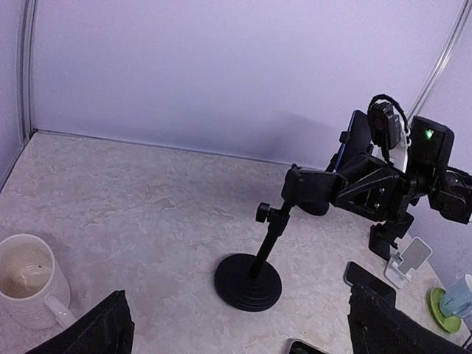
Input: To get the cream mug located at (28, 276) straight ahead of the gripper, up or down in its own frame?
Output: Go down.
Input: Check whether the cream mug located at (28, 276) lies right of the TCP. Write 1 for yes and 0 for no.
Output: 0
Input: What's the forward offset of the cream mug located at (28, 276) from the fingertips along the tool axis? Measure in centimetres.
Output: It's 11.8 centimetres.
